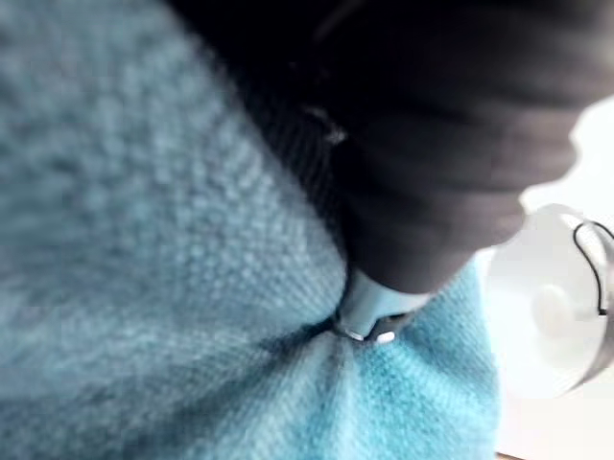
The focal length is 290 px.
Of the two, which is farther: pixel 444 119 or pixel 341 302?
pixel 341 302

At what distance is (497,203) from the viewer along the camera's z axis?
0.050 m

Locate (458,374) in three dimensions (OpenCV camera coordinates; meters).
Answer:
(0.044, 0.041, 0.088)

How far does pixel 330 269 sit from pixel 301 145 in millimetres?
27

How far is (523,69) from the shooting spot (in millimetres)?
37

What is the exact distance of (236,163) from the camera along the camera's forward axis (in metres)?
0.047

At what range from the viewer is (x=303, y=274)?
6.0 cm

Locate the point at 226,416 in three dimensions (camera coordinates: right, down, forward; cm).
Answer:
(-1.6, 3.3, 5.4)

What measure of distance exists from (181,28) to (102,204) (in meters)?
0.026

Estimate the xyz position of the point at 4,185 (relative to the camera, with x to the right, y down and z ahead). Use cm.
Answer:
(-3.7, -0.6, 3.4)

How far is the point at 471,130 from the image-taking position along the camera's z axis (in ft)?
0.139

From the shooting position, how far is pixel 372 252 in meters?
0.061

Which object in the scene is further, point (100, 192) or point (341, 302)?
point (341, 302)

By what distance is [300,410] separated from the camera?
63mm

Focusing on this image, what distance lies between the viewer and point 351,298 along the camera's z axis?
0.070 meters

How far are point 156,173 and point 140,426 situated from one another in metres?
0.041

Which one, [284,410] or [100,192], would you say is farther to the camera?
[284,410]

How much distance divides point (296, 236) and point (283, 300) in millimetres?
14

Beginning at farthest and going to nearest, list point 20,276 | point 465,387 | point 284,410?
point 465,387 → point 284,410 → point 20,276

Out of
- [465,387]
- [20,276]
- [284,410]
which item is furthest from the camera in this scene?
[465,387]

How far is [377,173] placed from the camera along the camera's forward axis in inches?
2.02

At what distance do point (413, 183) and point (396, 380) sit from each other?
60 millimetres
